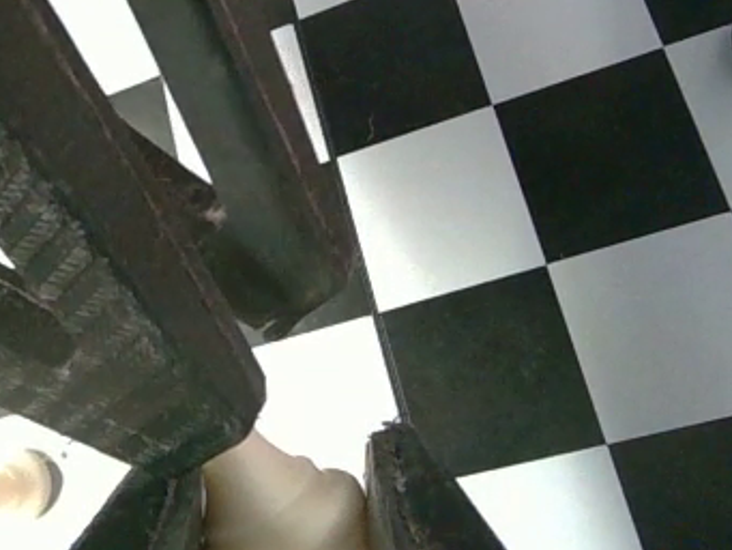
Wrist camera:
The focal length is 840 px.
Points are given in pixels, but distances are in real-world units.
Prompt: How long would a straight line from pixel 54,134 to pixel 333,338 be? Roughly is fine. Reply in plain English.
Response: The real-world distance between pixel 54,134 and pixel 333,338 is approximately 4 in.

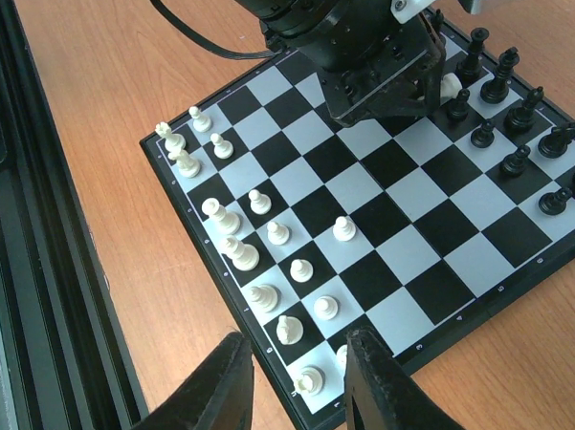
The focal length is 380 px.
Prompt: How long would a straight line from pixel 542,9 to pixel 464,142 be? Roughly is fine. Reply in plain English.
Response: The real-world distance between pixel 542,9 and pixel 464,142 is approximately 6 in.

